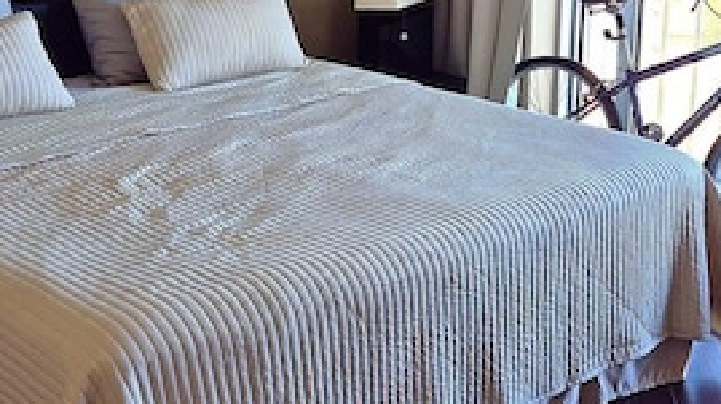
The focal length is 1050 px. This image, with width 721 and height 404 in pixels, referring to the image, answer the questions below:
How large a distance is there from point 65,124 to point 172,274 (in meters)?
1.07

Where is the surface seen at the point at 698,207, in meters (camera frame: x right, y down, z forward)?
(0.83, 0.01, 2.55)

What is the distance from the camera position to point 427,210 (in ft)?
7.08

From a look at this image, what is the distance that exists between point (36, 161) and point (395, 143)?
2.81ft

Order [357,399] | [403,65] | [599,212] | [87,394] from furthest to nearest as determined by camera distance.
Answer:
[403,65], [599,212], [357,399], [87,394]

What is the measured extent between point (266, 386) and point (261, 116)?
123 cm

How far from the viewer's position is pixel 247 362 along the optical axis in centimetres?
177

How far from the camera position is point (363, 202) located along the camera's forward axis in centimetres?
220

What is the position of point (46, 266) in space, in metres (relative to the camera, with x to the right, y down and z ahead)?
(-0.55, 0.11, 1.89)

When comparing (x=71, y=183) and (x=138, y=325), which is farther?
(x=71, y=183)

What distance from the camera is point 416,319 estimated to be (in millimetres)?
2000

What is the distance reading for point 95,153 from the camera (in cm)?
253

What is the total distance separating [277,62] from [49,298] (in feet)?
5.75

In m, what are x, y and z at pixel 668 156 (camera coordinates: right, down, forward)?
(0.76, -0.11, 2.57)

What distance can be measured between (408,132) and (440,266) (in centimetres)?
77

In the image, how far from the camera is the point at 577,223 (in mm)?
2272

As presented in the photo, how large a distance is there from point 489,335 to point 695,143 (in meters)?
2.09

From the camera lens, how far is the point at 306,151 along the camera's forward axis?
2570 millimetres

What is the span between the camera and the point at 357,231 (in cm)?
205

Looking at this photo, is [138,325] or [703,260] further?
[703,260]

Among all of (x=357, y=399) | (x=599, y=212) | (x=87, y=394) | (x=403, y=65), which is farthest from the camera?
(x=403, y=65)

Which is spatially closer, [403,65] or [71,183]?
[71,183]

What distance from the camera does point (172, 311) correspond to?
1723 mm
